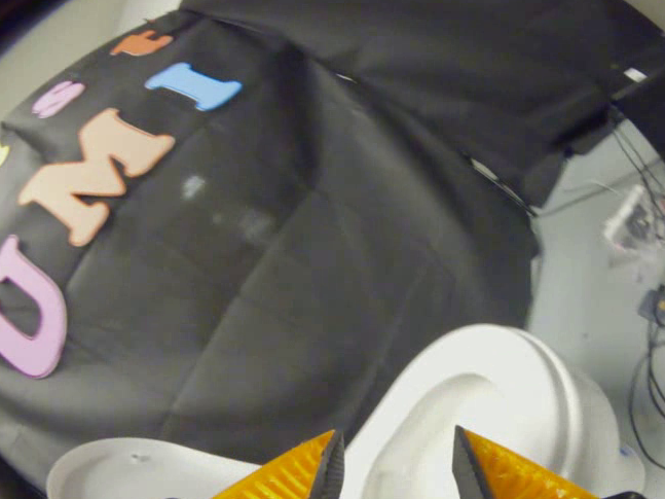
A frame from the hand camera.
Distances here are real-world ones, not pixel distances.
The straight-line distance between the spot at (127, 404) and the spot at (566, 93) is 56.5in.
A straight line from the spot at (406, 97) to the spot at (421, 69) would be 4.9in long.
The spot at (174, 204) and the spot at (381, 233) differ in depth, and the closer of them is the spot at (174, 204).
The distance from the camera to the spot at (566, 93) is 28.1in.
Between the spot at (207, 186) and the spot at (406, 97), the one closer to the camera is the spot at (207, 186).
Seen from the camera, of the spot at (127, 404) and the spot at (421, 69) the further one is the spot at (421, 69).
